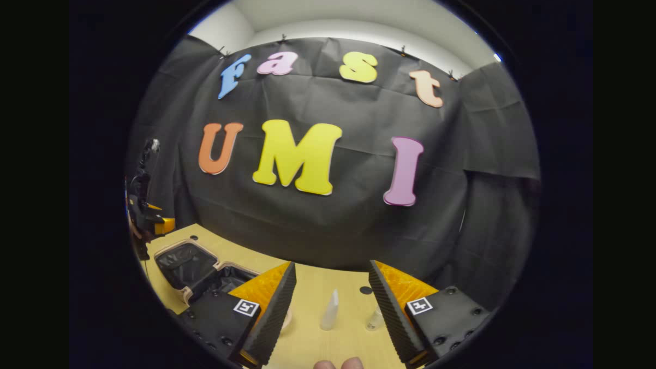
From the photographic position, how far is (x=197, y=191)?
0.822 meters

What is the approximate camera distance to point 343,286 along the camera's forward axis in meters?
0.612

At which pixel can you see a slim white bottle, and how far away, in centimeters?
[329, 310], 34.1 centimeters

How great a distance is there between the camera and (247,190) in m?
0.791

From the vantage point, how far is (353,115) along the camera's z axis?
0.759m

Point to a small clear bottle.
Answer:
(375, 319)

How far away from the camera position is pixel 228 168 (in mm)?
802

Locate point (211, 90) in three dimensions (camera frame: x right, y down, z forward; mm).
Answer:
(-703, -677, 778)

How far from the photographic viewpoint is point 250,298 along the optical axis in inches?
3.06

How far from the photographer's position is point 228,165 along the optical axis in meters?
0.802

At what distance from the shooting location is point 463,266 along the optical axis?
0.656 m

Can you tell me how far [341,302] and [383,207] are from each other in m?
0.474

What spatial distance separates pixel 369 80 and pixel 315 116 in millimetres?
367

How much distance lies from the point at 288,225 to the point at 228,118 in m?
0.702

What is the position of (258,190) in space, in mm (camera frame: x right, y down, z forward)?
(-318, 24, 786)

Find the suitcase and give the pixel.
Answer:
(185,265)

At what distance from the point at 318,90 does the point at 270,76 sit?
0.948 ft
